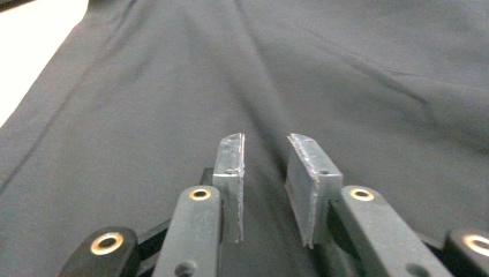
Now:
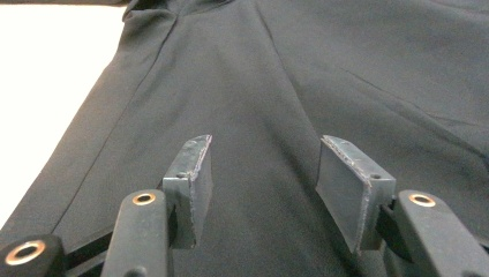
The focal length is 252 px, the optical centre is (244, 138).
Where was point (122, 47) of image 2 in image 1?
[91, 8]
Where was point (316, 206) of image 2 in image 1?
[270, 145]
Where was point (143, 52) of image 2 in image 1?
[111, 14]
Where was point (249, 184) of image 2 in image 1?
[209, 128]
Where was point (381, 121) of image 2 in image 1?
[336, 74]
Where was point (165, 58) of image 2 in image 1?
[132, 19]
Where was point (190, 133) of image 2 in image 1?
[155, 86]
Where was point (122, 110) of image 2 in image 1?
[88, 65]
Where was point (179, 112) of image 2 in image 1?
[144, 67]
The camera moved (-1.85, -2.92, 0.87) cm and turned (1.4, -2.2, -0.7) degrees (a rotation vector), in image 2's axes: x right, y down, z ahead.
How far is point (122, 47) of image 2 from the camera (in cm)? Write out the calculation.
Match in image 1: (91, 8)
Lens distortion: small
Corrected for the turn = (91, 8) rotated by (-1.4, 2.2, 0.7) degrees = (107, 17)
Parallax in y = 17 - 47 = -30 px
Pixels from centre = 17 - 138 = -121 px
Depth = (focal length * move down - pixels from centre * move ahead) / parallax = (252 * (-2.92) - (-121) * 0.87) / (-30) = (-735.84 - (-105.27)) / (-30) = -630.57 / (-30) = 21.0 cm
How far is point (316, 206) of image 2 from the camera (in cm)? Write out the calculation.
Match in image 1: (270, 145)
Lens distortion: small
Corrected for the turn = (270, 145) rotated by (-1.4, 2.2, 0.7) degrees = (280, 152)
Parallax in y = 152 - 206 = -54 px
Pixels from centre = 152 - 138 = 14 px
Depth = (focal length * move down - pixels from centre * move ahead) / parallax = (252 * (-2.92) - 14 * 0.87) / (-54) = (-735.84 - 12.18) / (-54) = -748.02 / (-54) = 13.9 cm
